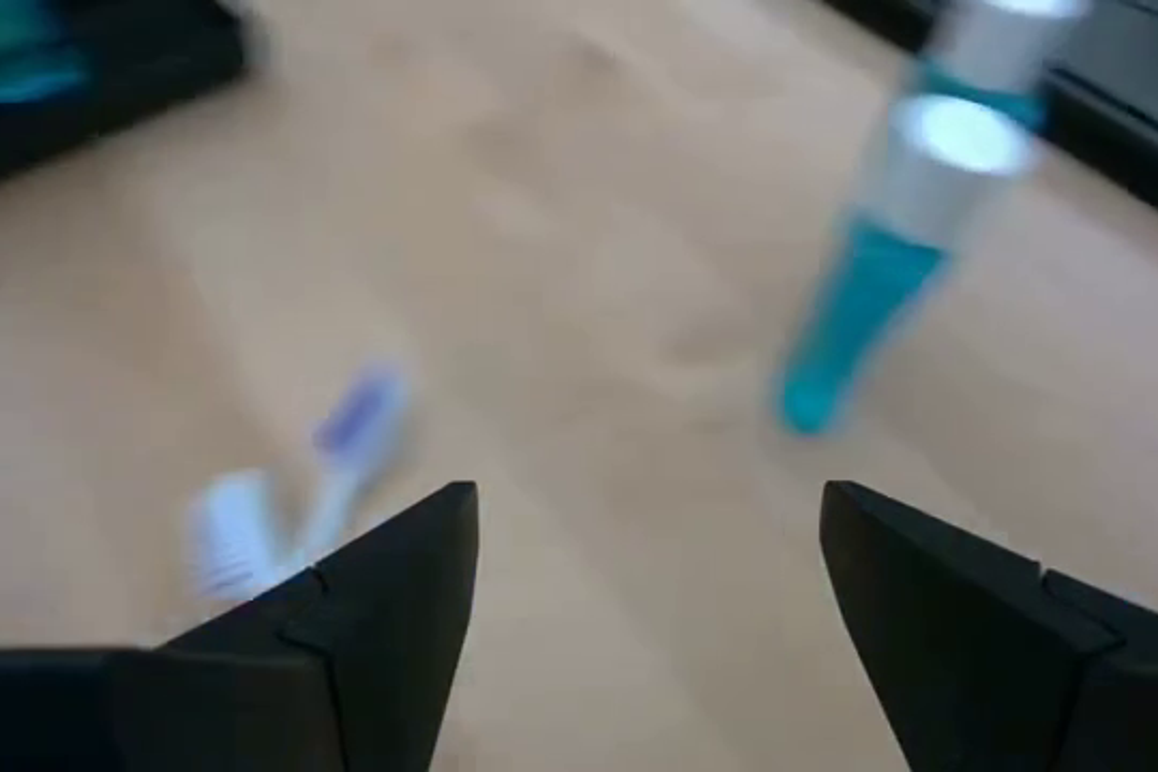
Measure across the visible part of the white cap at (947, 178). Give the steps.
Physical size ~ 2.8 cm
Endpoints: (926, 243), (971, 104)
Size in pixels = sqrt((971 - 926)**2 + (243 - 104)**2) = 146 px
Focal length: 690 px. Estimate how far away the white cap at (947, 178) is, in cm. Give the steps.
Depth = focal length * physical size / size in pixels = 690 * 2.8 / 146 = 13.2 cm
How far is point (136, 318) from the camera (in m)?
0.21
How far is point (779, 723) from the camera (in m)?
0.15
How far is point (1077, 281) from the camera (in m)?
0.23
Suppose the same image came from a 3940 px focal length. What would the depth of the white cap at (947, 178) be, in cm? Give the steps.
Depth = focal length * physical size / size in pixels = 3940 * 2.8 / 146 = 75.6 cm
